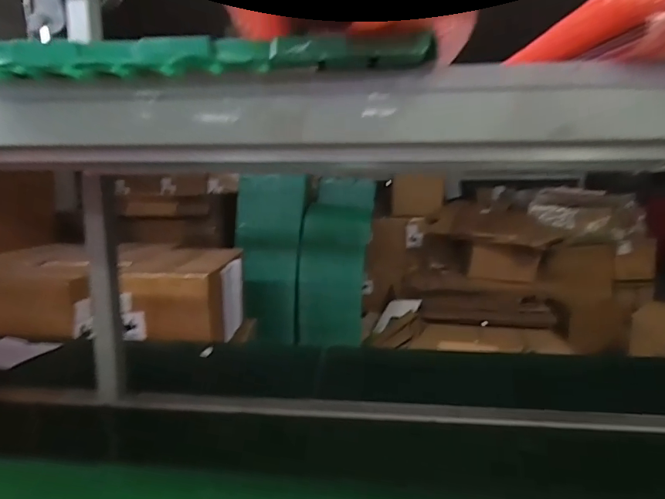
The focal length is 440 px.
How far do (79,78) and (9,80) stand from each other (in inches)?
2.48

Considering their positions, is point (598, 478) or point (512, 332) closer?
point (598, 478)

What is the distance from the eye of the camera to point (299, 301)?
2.683 m

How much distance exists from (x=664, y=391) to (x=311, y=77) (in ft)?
5.516

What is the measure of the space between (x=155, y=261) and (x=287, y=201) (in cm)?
96.5

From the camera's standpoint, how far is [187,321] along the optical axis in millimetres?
1494

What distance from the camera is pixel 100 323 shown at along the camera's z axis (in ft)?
2.785

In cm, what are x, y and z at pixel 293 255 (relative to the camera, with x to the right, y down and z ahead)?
(-23.9, 3.6, 262.1)

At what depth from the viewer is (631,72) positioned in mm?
344

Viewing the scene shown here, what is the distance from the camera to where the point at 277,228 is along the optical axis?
2.576 m

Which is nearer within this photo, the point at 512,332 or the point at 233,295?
the point at 233,295

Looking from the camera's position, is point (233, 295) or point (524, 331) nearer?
point (233, 295)

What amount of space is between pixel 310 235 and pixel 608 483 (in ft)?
6.569

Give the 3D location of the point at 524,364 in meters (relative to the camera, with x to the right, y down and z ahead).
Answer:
(0.725, 0.434, 1.676)

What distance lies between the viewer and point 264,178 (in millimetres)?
2510

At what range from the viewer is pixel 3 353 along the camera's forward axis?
3.920 ft

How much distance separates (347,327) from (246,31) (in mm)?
2481

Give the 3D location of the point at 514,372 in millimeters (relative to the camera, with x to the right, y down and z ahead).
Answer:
(690, 468, 1681)

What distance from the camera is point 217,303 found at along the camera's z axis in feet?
5.161

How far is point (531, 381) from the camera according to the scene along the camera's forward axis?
1669mm

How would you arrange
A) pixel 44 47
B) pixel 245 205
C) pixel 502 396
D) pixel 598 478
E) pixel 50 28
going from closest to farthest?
pixel 44 47 → pixel 50 28 → pixel 598 478 → pixel 502 396 → pixel 245 205

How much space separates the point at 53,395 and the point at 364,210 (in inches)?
75.62

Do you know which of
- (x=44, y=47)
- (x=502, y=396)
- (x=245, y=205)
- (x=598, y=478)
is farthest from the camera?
(x=245, y=205)
